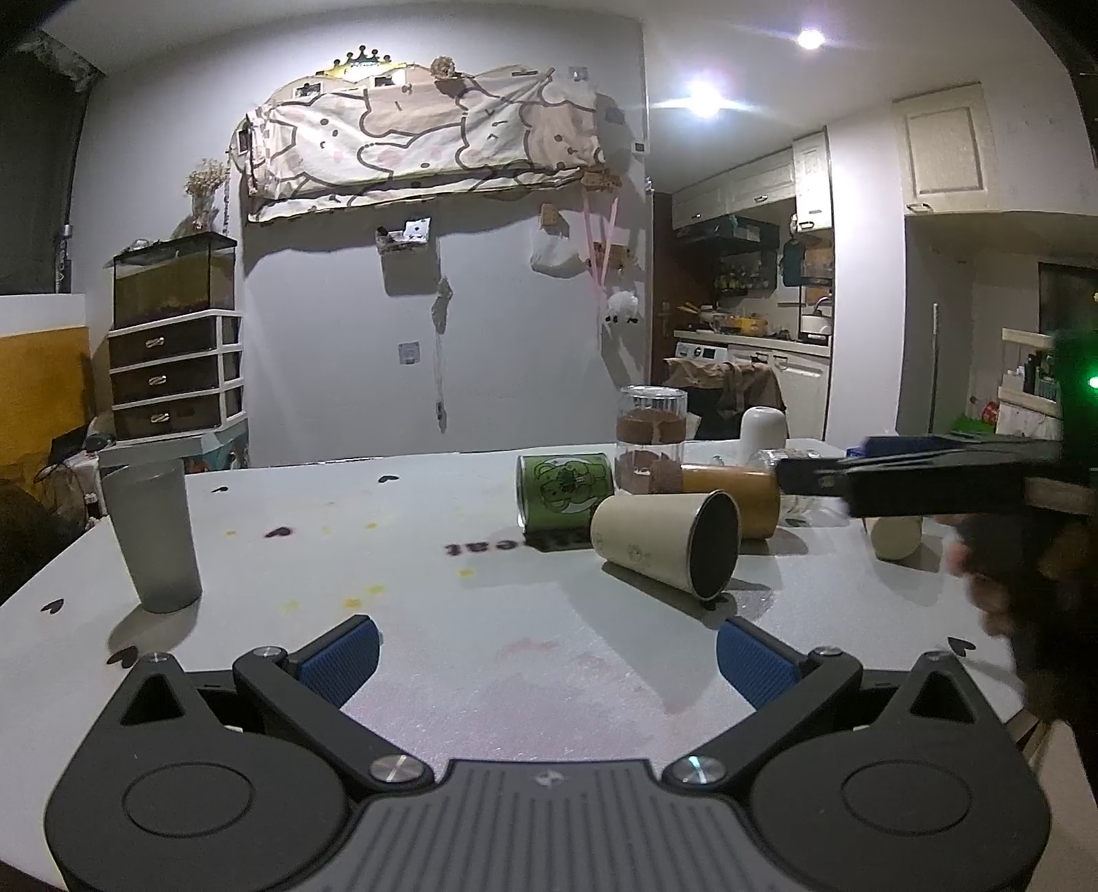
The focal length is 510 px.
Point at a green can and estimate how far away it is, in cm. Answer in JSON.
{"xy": [562, 490], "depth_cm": 45.7}
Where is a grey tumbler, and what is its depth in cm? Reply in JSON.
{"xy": [146, 497], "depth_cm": 29.4}
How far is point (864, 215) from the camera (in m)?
1.540
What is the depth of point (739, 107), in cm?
159.3
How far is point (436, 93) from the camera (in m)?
1.014
